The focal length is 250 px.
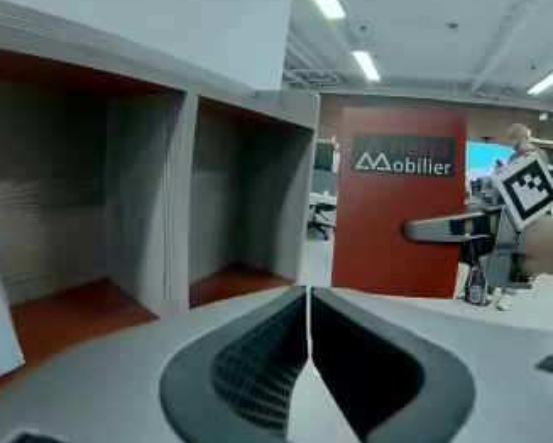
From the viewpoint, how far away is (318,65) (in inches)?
143.08

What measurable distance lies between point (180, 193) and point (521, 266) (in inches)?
15.56

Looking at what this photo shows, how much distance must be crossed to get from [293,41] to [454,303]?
3791 millimetres

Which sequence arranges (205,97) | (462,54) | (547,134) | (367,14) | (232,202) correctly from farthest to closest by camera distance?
(547,134), (462,54), (367,14), (232,202), (205,97)

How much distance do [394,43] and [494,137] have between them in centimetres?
248.1

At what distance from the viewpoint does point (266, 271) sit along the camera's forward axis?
0.487 meters

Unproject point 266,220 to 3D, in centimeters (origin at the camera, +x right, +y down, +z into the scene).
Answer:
(-1.8, -0.1, 46.7)

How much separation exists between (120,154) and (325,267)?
286.0cm

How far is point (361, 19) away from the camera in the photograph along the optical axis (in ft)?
7.530

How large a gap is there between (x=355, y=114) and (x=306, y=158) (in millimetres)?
113

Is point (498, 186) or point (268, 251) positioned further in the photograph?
point (268, 251)

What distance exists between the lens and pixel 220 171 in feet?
1.350

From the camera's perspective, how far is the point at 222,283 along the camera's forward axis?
0.430 meters

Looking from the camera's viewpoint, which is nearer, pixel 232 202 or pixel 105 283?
pixel 105 283

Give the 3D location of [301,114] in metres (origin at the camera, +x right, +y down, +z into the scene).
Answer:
(0.039, -0.172, 0.384)

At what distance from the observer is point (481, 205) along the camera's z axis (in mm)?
258

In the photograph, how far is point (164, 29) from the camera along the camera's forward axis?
0.243 metres

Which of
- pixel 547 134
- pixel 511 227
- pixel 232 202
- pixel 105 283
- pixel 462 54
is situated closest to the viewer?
pixel 511 227

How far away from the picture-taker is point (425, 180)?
0.976ft

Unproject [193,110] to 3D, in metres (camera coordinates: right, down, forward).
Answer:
(-0.066, -0.082, 0.181)

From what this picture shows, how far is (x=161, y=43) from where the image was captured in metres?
0.247

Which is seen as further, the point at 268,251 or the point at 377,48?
the point at 377,48

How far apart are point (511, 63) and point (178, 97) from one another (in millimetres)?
4511
